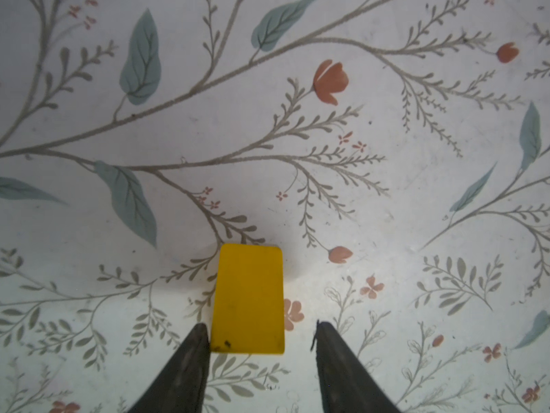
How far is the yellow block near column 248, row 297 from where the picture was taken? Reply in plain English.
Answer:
About 9.4 cm.
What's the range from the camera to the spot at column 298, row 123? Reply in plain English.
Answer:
10.1 cm, roughly.
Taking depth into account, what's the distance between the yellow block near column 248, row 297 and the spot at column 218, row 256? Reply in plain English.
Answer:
It's about 2.6 cm.
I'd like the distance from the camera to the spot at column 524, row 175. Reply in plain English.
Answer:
It's roughly 12.1 cm from the lens.
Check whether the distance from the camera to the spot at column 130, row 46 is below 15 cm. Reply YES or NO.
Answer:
YES
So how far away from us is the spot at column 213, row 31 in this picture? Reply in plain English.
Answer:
Roughly 8.9 cm from the viewpoint.
